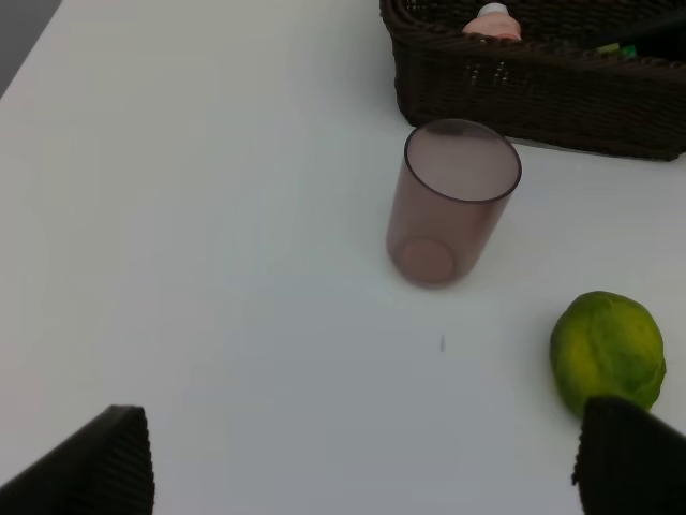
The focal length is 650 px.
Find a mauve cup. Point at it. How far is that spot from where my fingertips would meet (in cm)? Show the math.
Where the fingertips would meet: at (366, 420), depth: about 12.4 cm
Mauve cup: at (461, 172), depth: about 40.6 cm
Ahead = object depth - fingertip depth = 40.6 - 12.4 = 28.2 cm
Right of the fingertips: about 6.7 cm
Down from the fingertips: about -8.6 cm
Straight-line distance = sqrt(ahead^2 + right^2 + down^2) = sqrt(28.2^2 + 6.7^2 + (-8.6)^2) = 30.2 cm
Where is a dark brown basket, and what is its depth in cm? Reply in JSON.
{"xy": [537, 88], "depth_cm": 47.4}
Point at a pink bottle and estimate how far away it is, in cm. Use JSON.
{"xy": [494, 20], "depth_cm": 53.6}
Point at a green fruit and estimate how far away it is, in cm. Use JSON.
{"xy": [606, 340], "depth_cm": 36.3}
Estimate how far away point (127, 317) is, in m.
0.40
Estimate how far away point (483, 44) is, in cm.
44.4
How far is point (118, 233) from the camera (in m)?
0.43
